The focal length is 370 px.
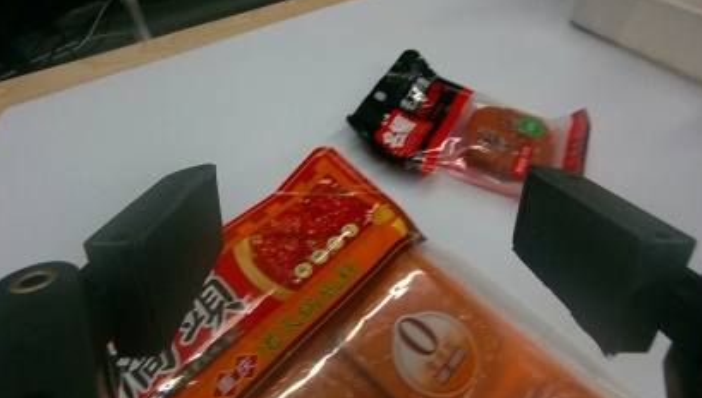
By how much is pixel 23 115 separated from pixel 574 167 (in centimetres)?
38.5

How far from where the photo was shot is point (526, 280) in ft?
0.665

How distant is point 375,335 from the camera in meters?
0.161

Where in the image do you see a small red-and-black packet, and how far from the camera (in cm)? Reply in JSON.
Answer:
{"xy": [464, 126], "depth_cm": 25.5}

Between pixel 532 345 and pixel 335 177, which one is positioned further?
pixel 335 177

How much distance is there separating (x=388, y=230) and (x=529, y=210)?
115mm

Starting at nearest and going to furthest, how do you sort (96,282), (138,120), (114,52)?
(96,282)
(138,120)
(114,52)

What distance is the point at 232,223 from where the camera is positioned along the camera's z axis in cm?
21.0

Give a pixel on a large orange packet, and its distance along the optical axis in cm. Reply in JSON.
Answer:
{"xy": [342, 275], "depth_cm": 18.5}

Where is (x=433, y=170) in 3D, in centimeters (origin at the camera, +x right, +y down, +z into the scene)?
(5.3, -1.8, 23.9)

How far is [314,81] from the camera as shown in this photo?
1.010ft

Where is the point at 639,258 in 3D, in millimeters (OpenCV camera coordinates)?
(52, 11, 67)

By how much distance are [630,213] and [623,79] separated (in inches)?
13.17

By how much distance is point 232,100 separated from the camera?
28.7 centimetres

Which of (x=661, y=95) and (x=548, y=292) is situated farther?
(x=661, y=95)

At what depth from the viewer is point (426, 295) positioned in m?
0.174

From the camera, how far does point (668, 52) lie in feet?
1.083

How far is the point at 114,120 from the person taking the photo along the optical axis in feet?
0.874

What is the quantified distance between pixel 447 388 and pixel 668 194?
21.4cm
